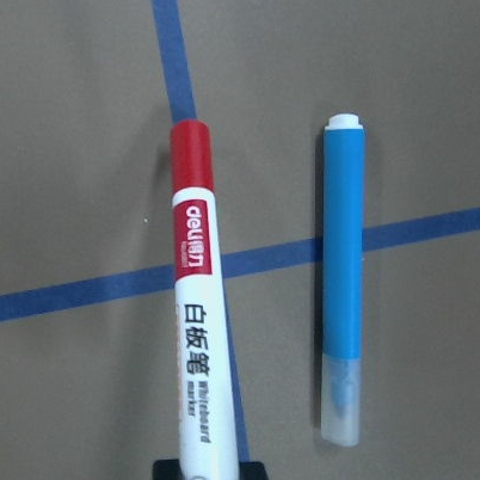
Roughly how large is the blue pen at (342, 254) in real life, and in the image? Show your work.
True span ≈ 13.3 cm
Endpoints: (341, 444), (344, 114)
Span in pixels = √((344 − 341)² + (444 − 114)²) = 330 px
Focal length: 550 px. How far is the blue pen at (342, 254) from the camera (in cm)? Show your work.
Depth = focal length × true span ÷ span in pixels = 550 × 13.3 ÷ 330 = 22.2 cm
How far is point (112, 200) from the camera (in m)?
0.216
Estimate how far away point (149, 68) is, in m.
0.217
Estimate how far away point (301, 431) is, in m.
0.233
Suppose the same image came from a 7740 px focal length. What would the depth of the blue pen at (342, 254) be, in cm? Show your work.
Depth = focal length × true span ÷ span in pixels = 7740 × 13.3 ÷ 330 = 311.9 cm
